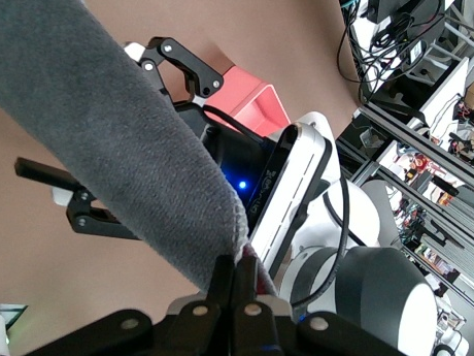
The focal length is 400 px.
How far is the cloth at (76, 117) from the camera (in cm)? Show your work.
Real size ≈ 5.2 cm
Edge pixels: (44, 146), (136, 66)
Apparent size = √((136 − 44)² + (146 − 66)²) = 122 px
Distance = focal length × real size ÷ apparent size = 400 × 5.2 ÷ 122 = 17.0 cm
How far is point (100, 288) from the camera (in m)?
0.930
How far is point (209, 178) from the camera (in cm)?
17.0
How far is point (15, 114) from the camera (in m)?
0.173
